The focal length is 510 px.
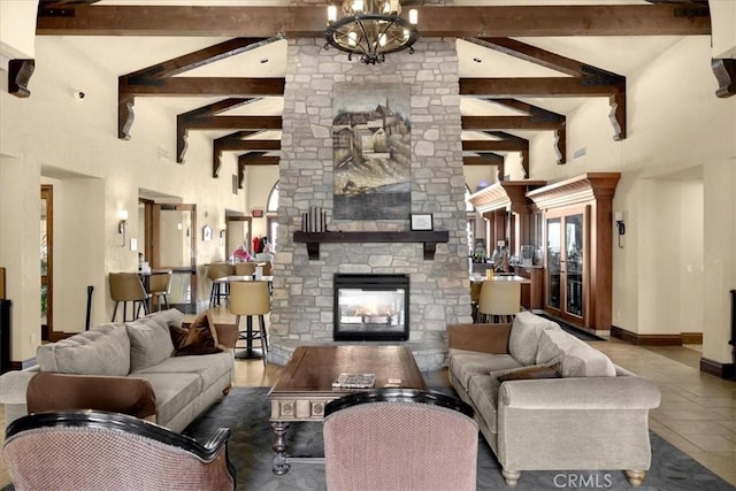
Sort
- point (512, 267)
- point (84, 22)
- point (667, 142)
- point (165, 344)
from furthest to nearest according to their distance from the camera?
point (512, 267) > point (667, 142) > point (84, 22) > point (165, 344)

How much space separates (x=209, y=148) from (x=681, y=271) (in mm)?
10098

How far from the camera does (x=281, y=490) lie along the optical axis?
3.02 metres

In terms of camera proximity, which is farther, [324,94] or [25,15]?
[324,94]

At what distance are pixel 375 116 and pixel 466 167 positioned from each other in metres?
10.3

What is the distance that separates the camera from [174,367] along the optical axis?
13.8 feet

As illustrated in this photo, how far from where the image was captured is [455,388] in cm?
464

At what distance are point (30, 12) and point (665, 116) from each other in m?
6.99

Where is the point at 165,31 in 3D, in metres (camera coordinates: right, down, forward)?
(-2.21, -2.33, 5.54)

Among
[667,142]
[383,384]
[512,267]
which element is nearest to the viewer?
[383,384]

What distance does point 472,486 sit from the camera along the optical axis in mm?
2006

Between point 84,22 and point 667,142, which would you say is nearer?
point 84,22

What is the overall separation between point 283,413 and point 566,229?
23.8 ft

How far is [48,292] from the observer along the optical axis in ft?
25.2

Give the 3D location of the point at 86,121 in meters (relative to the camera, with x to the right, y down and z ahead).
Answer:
(-3.87, -1.71, 7.01)

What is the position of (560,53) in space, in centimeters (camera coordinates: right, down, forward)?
(277, -276, 732)

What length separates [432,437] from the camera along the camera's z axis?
1.91 m

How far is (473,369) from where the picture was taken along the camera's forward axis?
4.13m

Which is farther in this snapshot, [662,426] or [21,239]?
[21,239]

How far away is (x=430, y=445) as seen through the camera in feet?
6.28

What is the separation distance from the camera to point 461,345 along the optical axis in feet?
16.0

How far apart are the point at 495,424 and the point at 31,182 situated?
5.73 meters

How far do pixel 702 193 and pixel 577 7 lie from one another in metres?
3.72
